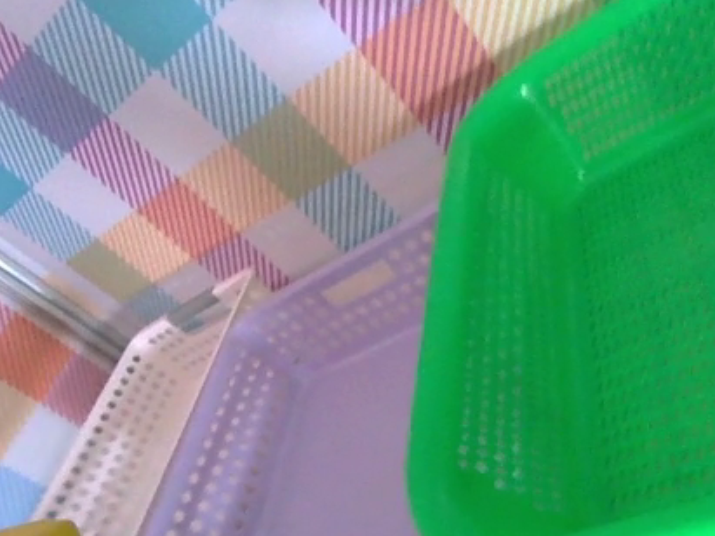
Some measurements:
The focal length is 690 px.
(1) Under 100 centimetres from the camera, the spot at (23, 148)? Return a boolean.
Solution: True
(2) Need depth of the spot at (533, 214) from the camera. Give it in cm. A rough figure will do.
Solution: About 46 centimetres
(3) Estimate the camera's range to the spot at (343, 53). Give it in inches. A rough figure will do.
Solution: About 23 inches
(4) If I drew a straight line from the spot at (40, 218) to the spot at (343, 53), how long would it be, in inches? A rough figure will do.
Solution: About 18 inches
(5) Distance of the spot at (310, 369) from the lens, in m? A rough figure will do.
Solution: About 0.60 metres
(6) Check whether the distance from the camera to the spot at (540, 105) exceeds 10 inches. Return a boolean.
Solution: True
